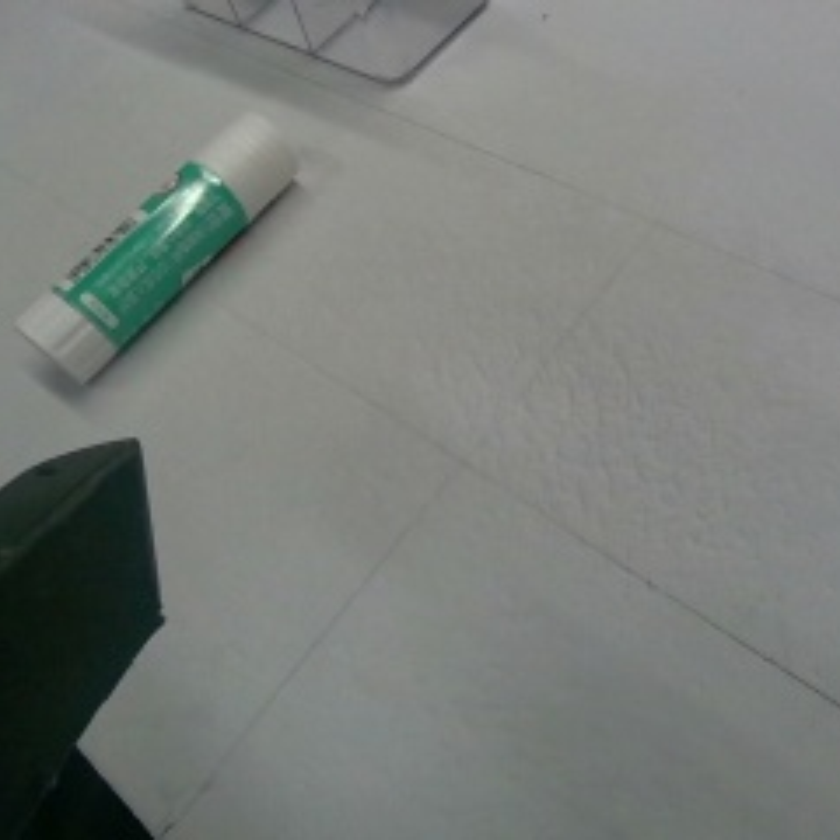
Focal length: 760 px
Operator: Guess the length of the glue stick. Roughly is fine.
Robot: It comes to about 10 centimeters.
